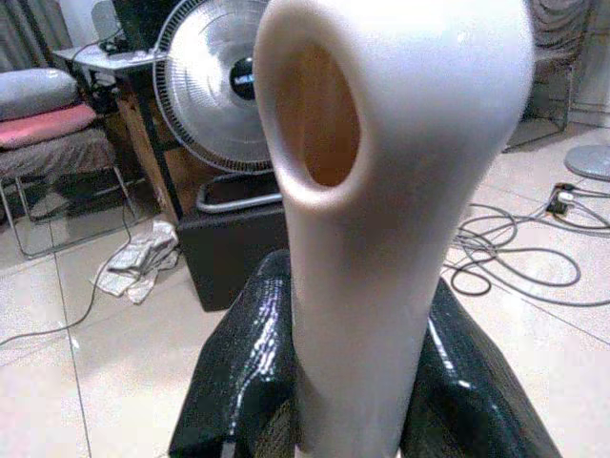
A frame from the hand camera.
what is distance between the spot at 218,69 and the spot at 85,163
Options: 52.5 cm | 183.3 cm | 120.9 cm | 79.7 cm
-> 79.7 cm
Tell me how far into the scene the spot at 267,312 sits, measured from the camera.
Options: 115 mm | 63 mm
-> 63 mm
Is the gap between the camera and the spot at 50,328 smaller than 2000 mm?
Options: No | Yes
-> Yes
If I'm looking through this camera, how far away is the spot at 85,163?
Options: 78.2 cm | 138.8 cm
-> 138.8 cm
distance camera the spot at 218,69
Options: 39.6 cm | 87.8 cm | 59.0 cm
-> 87.8 cm
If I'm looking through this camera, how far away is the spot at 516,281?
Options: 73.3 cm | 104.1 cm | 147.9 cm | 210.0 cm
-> 104.1 cm
